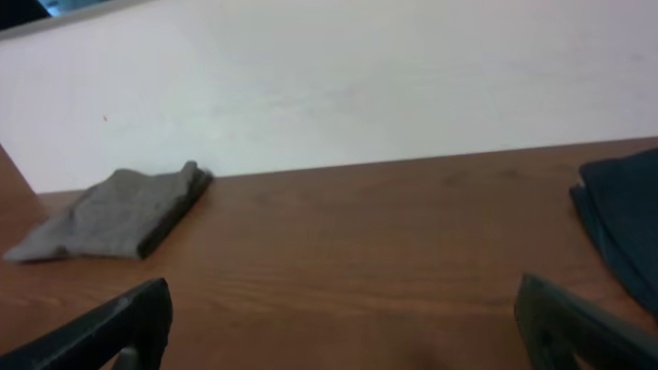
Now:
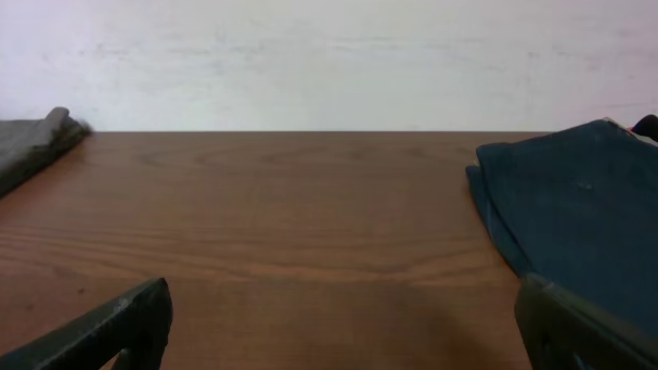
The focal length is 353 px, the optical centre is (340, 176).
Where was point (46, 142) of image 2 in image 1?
[184, 193]
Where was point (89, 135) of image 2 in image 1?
[212, 181]
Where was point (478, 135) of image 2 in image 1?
[579, 148]
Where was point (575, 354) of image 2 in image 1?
on the gripper
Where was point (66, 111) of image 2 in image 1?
[195, 163]
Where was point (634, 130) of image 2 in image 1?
out of view
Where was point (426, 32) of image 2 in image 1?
[511, 52]
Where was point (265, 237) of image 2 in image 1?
[375, 271]
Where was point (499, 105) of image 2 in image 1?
[601, 114]
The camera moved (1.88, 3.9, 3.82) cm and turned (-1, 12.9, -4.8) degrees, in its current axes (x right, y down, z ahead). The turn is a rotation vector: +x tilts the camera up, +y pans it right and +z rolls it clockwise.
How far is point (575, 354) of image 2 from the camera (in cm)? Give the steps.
Same point in image 1: it moves with the camera, so can't triangulate
Depth by eye ≈ 6.9 cm
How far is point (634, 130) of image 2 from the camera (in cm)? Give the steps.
Same point in image 1: out of view, so can't triangulate
Depth by eye ≈ 48.6 cm
